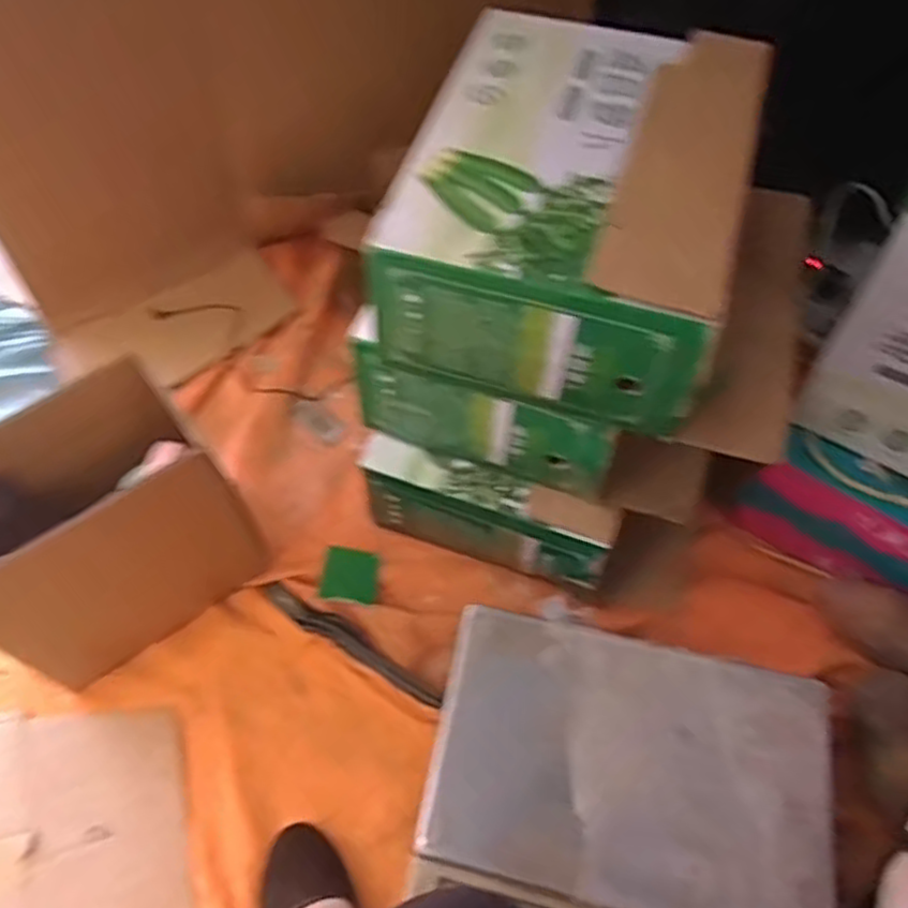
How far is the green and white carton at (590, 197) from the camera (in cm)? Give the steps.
Opposite edges: (611, 27), (511, 398)
Actual size ≈ 33.3 cm
Size in the image = √((611 − 511)² + (398 − 27)²) = 384 px
Focal length ≈ 780 px
Depth = focal length × actual size ÷ size in the image = 780 × 33.3 ÷ 384 = 67.6 cm
